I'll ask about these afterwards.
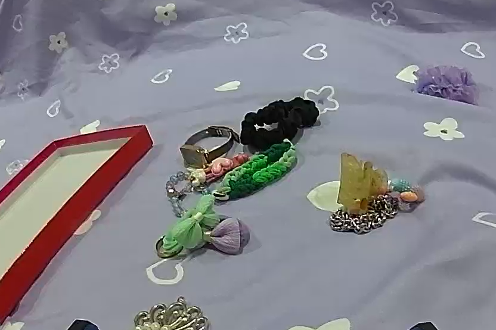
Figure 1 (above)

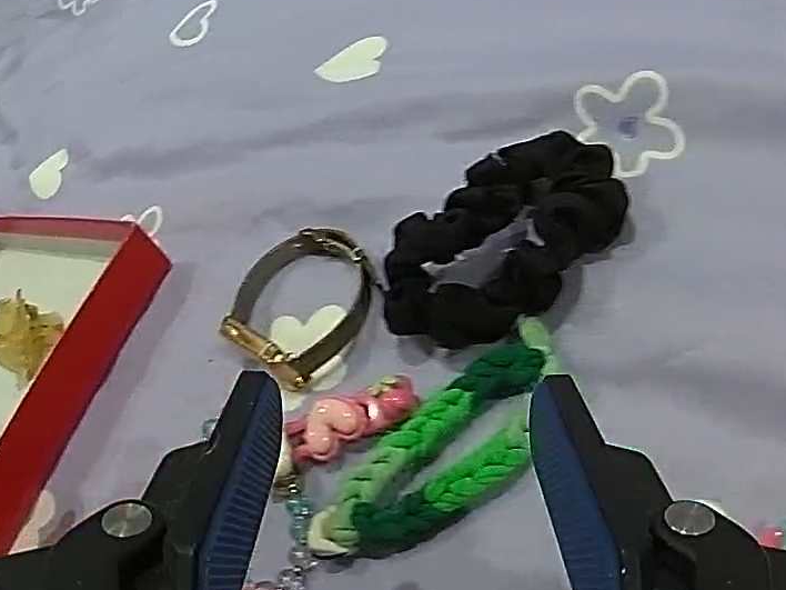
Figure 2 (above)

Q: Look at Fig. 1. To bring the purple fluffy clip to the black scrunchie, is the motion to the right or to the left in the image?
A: Left
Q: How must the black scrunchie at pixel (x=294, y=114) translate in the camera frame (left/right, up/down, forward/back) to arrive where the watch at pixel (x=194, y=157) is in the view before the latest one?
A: 4.1 inches to the left, 1.6 inches down and 0.7 inches forward
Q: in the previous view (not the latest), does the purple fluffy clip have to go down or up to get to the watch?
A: Down
